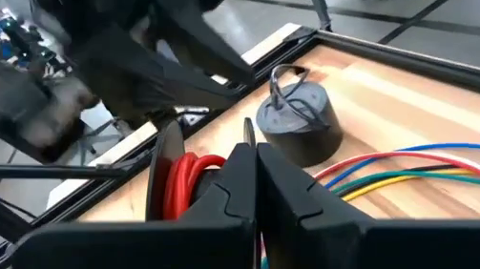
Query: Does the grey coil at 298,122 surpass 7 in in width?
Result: no
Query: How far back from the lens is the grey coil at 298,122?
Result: Somewhere near 39.6 cm.
